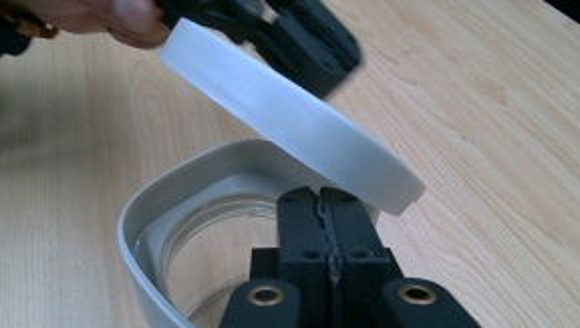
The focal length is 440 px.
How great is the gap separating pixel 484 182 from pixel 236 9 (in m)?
0.226

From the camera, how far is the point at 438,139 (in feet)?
1.139

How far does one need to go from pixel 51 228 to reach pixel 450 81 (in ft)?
1.127

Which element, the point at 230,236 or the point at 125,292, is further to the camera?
the point at 230,236

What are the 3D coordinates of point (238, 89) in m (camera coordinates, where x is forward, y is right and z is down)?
(0.115, -0.013, -0.019)

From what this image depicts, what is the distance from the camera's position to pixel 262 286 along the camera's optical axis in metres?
0.071

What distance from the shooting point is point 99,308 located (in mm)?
228

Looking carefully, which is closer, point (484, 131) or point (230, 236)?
point (230, 236)

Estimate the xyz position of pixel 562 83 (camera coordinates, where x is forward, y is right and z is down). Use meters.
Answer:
(0.417, 0.254, -0.074)

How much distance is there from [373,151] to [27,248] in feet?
0.773

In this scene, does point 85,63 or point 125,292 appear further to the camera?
point 85,63

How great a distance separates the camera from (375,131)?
0.348 meters

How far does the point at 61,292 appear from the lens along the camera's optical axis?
0.233 meters

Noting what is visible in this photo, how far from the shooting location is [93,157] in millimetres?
307

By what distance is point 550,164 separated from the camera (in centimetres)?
33.8

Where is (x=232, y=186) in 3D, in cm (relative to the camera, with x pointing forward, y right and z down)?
(17.9, -2.4, 0.9)

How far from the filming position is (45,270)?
0.793 ft

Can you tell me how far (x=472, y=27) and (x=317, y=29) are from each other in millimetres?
348

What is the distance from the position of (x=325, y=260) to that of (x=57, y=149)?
0.290 metres

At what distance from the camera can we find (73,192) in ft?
0.932

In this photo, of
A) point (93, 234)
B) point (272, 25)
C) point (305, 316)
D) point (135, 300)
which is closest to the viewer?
point (305, 316)

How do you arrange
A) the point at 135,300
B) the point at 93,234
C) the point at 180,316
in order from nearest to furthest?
1. the point at 180,316
2. the point at 135,300
3. the point at 93,234

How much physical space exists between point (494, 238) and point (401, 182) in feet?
0.669
